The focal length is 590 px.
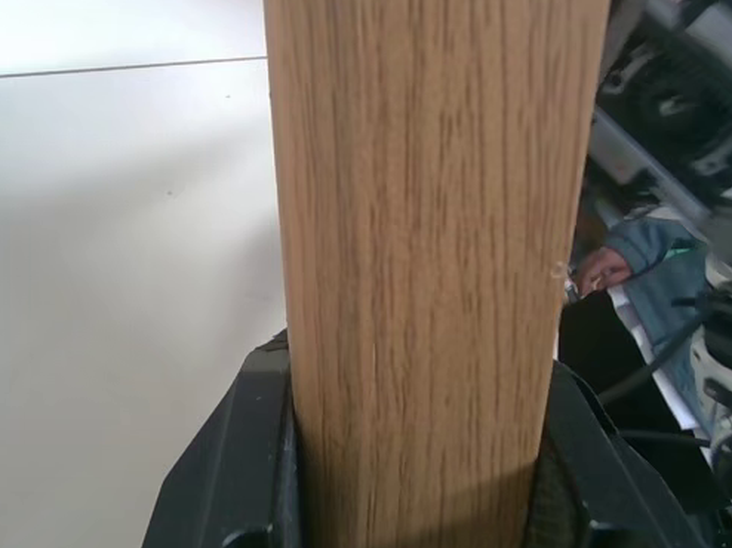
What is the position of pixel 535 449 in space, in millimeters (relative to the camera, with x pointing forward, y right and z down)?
(67, 20, 20)

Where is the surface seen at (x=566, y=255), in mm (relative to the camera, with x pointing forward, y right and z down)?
(64, 22, -2)

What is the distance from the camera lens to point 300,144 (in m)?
0.063

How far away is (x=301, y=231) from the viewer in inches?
2.53

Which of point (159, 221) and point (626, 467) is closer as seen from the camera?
point (626, 467)

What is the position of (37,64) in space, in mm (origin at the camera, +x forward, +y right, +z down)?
(265, -152, -97)

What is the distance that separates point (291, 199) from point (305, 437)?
0.028 meters

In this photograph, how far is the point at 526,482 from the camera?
0.068m

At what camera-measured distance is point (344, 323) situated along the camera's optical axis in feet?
0.206

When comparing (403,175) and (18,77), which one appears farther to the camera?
(18,77)

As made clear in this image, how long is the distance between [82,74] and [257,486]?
11.24 inches

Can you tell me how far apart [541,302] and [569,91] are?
0.073 feet

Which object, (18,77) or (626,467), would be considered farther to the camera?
(18,77)

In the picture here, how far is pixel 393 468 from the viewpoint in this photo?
66 millimetres

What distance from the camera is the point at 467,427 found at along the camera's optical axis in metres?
0.066

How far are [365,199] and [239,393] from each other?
3.0 centimetres

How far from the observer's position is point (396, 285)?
0.062m

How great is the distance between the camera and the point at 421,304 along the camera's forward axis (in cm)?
6.2

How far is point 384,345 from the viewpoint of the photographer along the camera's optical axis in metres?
0.063

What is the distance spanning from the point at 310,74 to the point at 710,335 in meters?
0.300
